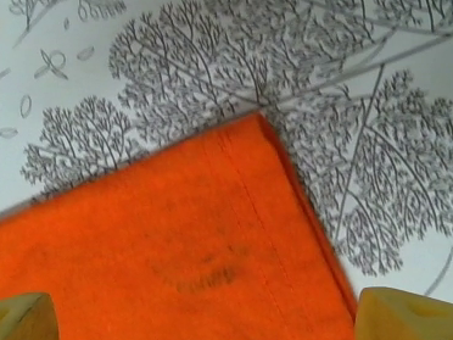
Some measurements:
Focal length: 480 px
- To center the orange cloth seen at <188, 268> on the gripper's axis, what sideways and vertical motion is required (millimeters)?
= left by 5, then down by 32
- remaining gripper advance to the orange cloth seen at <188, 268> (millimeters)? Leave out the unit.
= 50
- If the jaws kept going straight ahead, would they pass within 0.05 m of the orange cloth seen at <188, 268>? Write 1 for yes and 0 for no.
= 1
